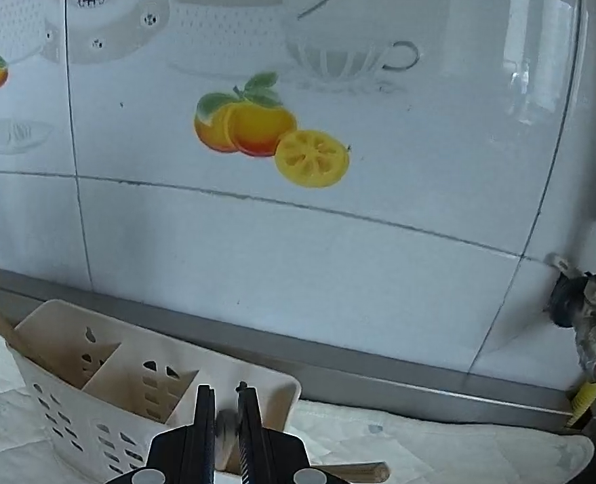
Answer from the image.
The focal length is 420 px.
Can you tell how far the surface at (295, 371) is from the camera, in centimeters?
31.3
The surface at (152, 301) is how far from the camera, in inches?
13.1
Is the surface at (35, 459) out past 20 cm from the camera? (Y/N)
Y
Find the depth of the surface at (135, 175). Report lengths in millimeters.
282
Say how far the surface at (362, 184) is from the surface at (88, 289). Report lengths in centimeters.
25.2
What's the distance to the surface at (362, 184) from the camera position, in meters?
0.262
